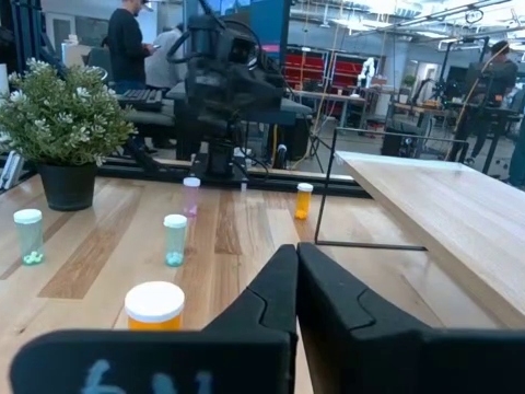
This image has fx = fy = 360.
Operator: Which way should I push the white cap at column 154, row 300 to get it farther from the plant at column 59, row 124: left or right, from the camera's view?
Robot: Right.
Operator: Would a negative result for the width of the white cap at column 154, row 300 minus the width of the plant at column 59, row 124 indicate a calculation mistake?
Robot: No.
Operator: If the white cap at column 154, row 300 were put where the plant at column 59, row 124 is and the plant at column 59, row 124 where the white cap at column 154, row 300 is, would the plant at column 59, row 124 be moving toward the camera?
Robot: Yes.
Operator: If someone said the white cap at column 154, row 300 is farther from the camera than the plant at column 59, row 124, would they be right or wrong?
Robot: Wrong.
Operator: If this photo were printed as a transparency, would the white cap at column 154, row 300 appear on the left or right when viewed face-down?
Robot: Right.
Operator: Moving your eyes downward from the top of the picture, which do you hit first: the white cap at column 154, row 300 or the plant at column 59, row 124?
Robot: The plant.
